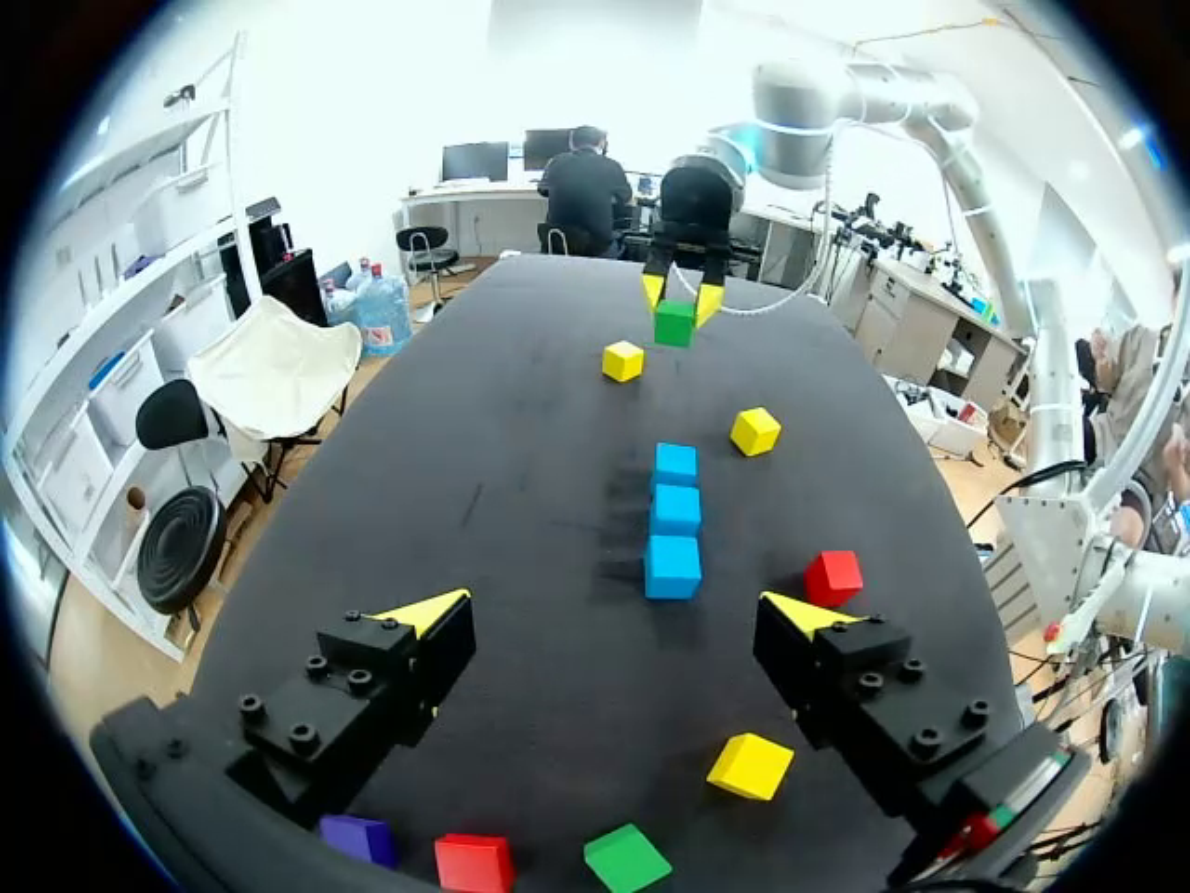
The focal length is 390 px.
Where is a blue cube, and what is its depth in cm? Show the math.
Pixel: (672, 557)
Opposite edges: (673, 536), (673, 598)
Apparent span = 598 - 536 = 62 px
True span ≈ 3.9 cm
Depth = focal length * true span / apparent span = 390 * 3.9 / 62 = 24.5 cm
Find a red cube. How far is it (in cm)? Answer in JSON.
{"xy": [832, 575], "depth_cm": 22.4}
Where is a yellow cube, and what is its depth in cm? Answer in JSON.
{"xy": [753, 432], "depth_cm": 32.8}
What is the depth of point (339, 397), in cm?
100.7
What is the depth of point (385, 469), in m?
0.295
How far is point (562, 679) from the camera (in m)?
0.197
